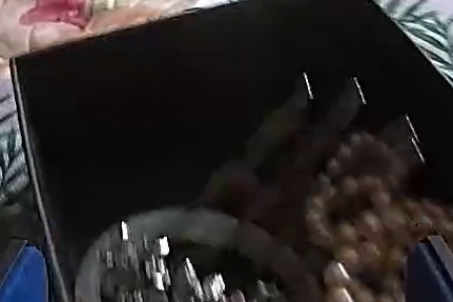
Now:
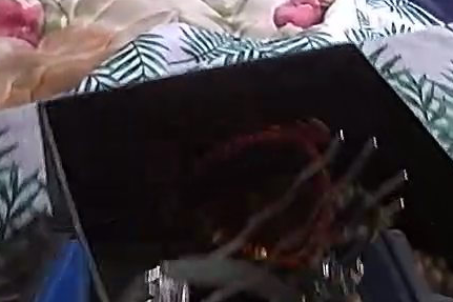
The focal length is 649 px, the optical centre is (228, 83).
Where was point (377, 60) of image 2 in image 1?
[400, 2]
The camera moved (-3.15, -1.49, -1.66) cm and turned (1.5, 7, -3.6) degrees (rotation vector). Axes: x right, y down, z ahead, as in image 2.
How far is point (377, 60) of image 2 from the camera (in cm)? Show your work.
In image 1: (400, 2)
Lens distortion: too large to triangulate
Depth ~ 34.9 cm
